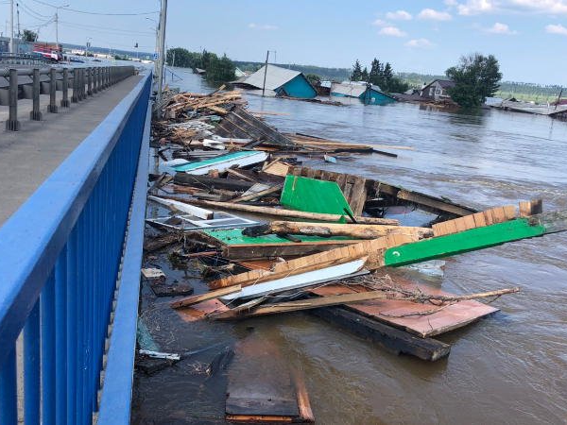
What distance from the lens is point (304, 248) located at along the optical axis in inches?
307

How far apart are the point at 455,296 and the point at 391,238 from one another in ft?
5.66

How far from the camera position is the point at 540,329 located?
6.98m

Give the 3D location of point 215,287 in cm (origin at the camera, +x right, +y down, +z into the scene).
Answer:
(-82, 92, 673)

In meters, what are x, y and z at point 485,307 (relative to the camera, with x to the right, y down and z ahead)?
(2.53, 1.19, 6.99)

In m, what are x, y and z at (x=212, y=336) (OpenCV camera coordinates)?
(-0.74, 1.29, 5.74)

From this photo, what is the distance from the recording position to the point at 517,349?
6344 millimetres

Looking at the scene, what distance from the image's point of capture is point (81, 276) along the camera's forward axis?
81.5 inches

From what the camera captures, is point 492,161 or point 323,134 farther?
point 323,134

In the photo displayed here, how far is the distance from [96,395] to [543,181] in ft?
68.1

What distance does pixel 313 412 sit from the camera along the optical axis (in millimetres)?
4705

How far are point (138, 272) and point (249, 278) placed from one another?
254cm

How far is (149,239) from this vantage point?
8330 millimetres

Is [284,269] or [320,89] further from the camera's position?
[320,89]

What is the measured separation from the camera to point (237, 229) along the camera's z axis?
28.4 ft

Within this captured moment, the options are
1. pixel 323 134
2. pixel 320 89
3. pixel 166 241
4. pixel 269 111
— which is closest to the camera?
pixel 166 241

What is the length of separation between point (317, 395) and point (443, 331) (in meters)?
1.91

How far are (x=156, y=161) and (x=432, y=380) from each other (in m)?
12.0

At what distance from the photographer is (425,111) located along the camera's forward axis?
219ft

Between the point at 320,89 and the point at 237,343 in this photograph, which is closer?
the point at 237,343

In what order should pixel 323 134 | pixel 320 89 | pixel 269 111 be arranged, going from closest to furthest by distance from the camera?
pixel 323 134 < pixel 269 111 < pixel 320 89

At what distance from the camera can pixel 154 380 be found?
4.82m

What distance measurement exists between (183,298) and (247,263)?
1.32 m
